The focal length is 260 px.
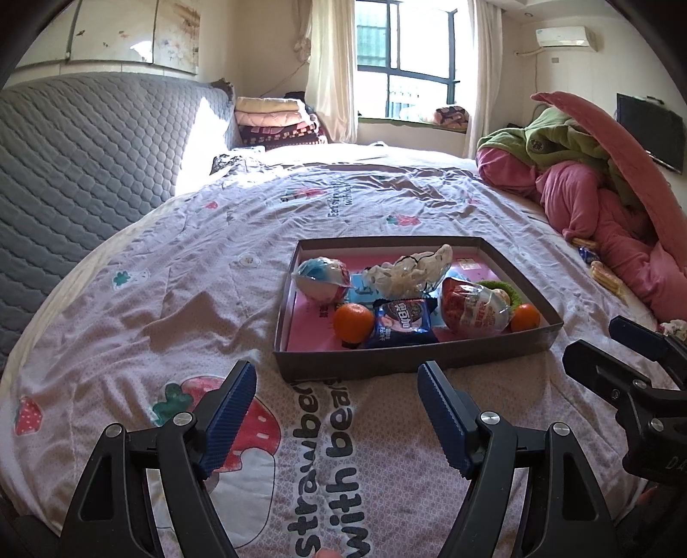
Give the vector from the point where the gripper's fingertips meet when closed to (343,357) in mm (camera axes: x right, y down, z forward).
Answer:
(3, 15, 78)

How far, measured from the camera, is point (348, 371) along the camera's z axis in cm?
21.7

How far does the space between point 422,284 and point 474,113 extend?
303.9 centimetres

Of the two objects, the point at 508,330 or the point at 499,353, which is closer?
the point at 499,353

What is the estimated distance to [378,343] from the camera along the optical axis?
0.232 meters

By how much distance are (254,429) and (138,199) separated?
81.9 cm

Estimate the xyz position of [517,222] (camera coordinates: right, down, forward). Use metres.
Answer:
(0.437, -0.177, 0.531)

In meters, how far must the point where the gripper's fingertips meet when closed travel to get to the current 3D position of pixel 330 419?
0.078

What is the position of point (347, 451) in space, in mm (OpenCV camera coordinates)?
(6, 115, 171)

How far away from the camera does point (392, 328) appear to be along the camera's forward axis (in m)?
0.234

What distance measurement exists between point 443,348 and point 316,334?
0.408ft

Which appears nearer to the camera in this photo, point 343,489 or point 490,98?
point 343,489

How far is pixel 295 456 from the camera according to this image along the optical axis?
6.47 inches

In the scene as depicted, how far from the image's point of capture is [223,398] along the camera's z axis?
8.2 centimetres

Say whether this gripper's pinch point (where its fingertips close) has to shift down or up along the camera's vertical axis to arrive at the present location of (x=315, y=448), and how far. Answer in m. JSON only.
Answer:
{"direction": "down", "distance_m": 0.076}

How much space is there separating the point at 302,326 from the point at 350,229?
0.864 feet

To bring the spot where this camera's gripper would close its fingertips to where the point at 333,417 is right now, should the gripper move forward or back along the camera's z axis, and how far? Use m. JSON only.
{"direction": "forward", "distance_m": 0.052}

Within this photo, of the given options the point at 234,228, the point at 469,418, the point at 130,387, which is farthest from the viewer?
the point at 234,228

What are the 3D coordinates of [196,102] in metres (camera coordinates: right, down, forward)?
(-0.718, -0.968, 0.927)

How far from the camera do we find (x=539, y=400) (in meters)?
0.183

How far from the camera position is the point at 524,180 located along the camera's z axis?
745mm

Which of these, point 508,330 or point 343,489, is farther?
point 508,330

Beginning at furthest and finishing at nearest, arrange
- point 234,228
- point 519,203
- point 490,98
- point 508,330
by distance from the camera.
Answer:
point 490,98
point 519,203
point 234,228
point 508,330

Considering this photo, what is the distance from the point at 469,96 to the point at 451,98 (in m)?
0.614

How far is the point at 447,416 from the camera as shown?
7.9 cm

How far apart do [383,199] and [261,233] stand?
314mm

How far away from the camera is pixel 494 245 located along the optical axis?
44.0cm
